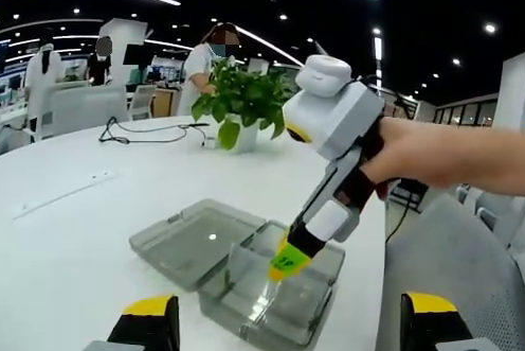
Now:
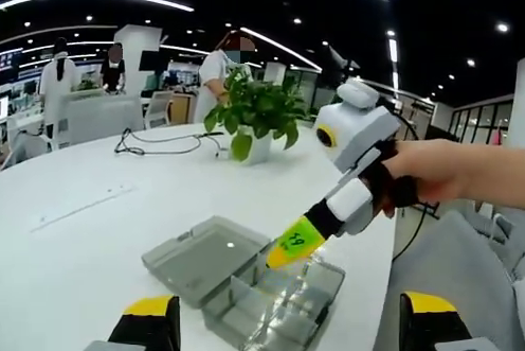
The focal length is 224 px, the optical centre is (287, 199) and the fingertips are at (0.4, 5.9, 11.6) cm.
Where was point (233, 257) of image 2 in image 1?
[226, 238]
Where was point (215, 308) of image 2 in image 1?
[212, 290]
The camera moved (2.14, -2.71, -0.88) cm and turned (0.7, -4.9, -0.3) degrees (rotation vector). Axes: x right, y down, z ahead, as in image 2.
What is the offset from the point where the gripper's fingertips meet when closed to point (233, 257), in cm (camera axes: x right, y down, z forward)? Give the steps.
In image 1: (226, 238)
Lens distortion: too large to triangulate
Depth by eye ≈ 30.6 cm
Right of the camera ≈ -7.7 cm
Down from the camera ≈ 8.3 cm
From the fingertips = (right, down, depth) - fingertips = (-7.7, 8.3, 30.6) - (0.4, 5.9, 11.6) = (-8.1, 2.4, 19.0) cm
Between the fingers? no
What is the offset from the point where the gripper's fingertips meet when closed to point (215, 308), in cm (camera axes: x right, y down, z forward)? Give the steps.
In image 1: (212, 290)
Lens distortion: too large to triangulate
Depth by eye ≈ 22.8 cm
Right of the camera ≈ -8.3 cm
Down from the camera ≈ 12.6 cm
From the fingertips = (right, down, depth) - fingertips = (-8.3, 12.6, 22.8) - (0.4, 5.9, 11.6) = (-8.7, 6.7, 11.2) cm
Between the fingers? no
